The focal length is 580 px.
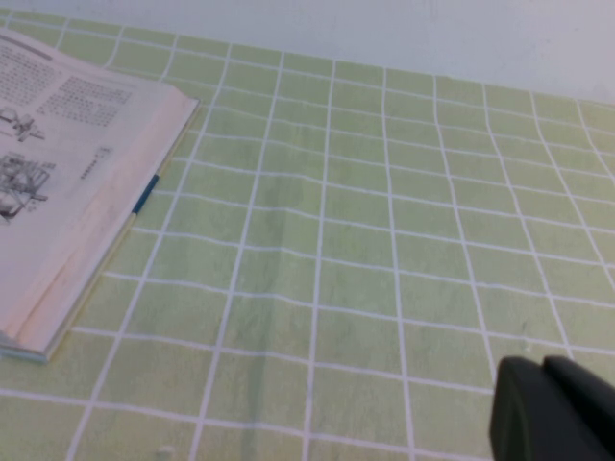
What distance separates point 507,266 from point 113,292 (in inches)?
9.48

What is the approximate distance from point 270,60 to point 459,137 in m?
0.186

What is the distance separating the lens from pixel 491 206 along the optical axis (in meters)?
0.425

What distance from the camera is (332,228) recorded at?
0.377 m

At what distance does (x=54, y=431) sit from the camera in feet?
0.806

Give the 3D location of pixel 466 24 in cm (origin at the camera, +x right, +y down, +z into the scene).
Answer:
(14.7, -19.9, 53.5)

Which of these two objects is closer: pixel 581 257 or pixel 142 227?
pixel 142 227

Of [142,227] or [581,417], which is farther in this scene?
[142,227]

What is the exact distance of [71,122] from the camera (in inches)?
15.76

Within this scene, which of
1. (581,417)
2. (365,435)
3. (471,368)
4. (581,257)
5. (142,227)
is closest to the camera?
(581,417)

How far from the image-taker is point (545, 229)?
41.4cm

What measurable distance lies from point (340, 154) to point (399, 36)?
169 millimetres

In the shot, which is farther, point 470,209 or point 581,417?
point 470,209

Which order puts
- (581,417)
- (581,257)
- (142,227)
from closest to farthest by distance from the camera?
1. (581,417)
2. (142,227)
3. (581,257)

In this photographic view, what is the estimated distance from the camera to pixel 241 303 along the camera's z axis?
315 mm

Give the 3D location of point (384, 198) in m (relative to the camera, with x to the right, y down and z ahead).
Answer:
(0.056, -0.032, 0.411)

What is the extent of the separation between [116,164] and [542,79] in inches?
16.30

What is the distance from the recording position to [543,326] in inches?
13.42

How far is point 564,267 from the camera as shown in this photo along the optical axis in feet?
1.262

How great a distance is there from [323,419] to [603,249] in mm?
253

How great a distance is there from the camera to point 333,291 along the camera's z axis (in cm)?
33.3

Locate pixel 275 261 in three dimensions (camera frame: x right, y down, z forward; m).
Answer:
(-0.018, 0.011, 0.344)

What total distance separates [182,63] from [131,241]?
232 millimetres
